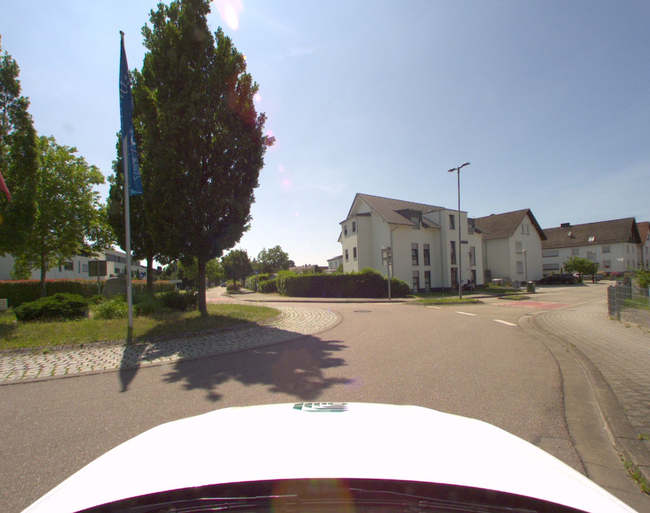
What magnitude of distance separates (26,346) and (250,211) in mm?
6802

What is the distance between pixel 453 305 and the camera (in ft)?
57.5

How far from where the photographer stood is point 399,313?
44.9ft

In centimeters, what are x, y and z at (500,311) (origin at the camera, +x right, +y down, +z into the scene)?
(782, 243, 1496)

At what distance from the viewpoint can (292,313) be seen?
13381 millimetres

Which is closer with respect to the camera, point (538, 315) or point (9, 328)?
point (9, 328)

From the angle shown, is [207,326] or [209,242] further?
[209,242]

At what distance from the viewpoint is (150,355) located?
6.08 metres

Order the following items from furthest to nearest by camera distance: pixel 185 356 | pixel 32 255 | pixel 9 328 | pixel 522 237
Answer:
pixel 522 237
pixel 32 255
pixel 9 328
pixel 185 356

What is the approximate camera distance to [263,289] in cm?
4042

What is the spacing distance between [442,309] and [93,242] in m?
26.7

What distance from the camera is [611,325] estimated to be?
9.40 metres

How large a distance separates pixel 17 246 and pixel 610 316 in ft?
64.1

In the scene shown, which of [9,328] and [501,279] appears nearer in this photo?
[9,328]

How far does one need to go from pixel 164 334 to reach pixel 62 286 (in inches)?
1242

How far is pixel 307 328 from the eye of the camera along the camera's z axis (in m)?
9.48

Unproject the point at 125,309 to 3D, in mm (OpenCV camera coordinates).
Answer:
(-6382, 1668, 10389)

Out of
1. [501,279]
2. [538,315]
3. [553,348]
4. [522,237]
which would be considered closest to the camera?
[553,348]

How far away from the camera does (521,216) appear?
4821 cm

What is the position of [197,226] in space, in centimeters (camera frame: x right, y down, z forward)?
(-384, -87, 997)

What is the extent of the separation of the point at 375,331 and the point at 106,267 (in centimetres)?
2738

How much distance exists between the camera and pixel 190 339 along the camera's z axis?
25.2 feet

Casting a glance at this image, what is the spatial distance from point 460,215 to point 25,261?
4024cm
